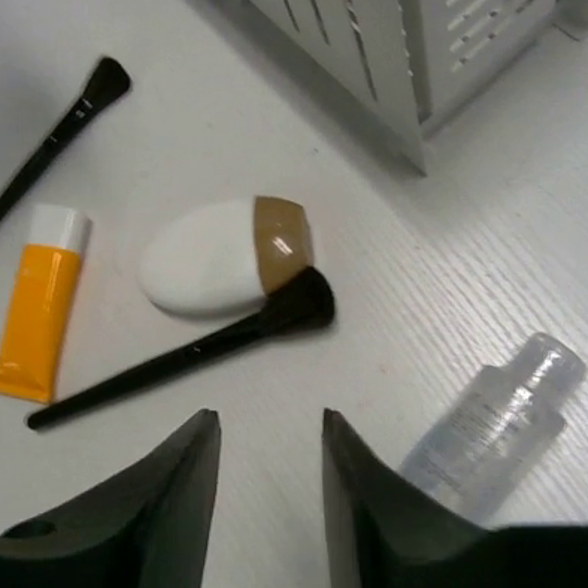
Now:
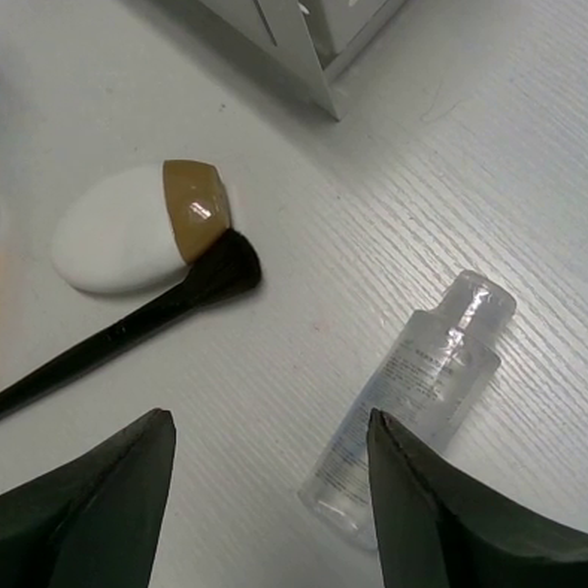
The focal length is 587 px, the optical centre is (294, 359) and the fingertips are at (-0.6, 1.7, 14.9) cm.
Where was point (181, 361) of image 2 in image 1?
[247, 386]
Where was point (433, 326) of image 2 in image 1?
[502, 382]
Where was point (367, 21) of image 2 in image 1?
[465, 86]
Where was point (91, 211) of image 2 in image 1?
[182, 236]
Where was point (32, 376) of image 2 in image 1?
[105, 384]
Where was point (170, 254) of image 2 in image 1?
[251, 284]
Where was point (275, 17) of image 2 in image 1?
[380, 75]
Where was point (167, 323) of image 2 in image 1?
[239, 348]
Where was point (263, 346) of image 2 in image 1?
[328, 382]
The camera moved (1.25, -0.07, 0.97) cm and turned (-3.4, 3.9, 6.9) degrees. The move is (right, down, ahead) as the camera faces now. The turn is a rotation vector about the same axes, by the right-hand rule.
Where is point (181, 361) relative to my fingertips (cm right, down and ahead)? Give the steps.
Same point in image 1: (247, 386)
Lens distortion: small
Corrected for the turn = (247, 386) rotated by (3.4, -3.9, -6.9) degrees = (208, 359)
Parallax in x = 208 − 181 = 27 px
Pixels from centre = 208 − 294 = -86 px
Depth = (focal length × move right − pixels from centre × move ahead) / parallax = (587 × 1.25 − (-86) × 0.97) / 27 = (733.75 − (-83.42)) / 27 = 817.17 / 27 = 30.3 cm
Right of the camera = (x − centre x) × depth / focal length = (181 − 294) × 30.3 / 587 = -5.8 cm
Down from the camera = (y − centre y) × depth / focal length = (361 − 359) × 30.3 / 587 = 0.1 cm
Offset = (right, down, depth) − fingertips = (-5.8, 0.1, 30.3) − (-0.6, 1.7, 14.9) = (-5.2, -1.6, 15.4) cm
Would closing now pinch that exact spot? no
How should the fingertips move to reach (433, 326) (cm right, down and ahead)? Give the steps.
Same point in image 1: (502, 382)
Lens distortion: small
Corrected for the turn = (502, 382) rotated by (3.4, -3.9, -6.9) degrees = (457, 325)
Parallax in x = 457 − 433 = 24 px
Pixels from centre = 457 − 294 = 163 px
Depth = (focal length × move right − pixels from centre × move ahead) / parallax = (587 × 1.25 − 163 × 0.97) / 24 = (733.75 − 158.11) / 24 = 575.64 / 24 = 24.0 cm
Right of the camera = (x − centre x) × depth / focal length = (433 − 294) × 24.0 / 587 = 5.7 cm
Down from the camera = (y − centre y) × depth / focal length = (326 − 359) × 24.0 / 587 = -1.3 cm
Offset = (right, down, depth) − fingertips = (5.7, -1.3, 24.0) − (-0.6, 1.7, 14.9) = (6.3, -3.0, 9.1) cm
Would closing now pinch that exact spot? no
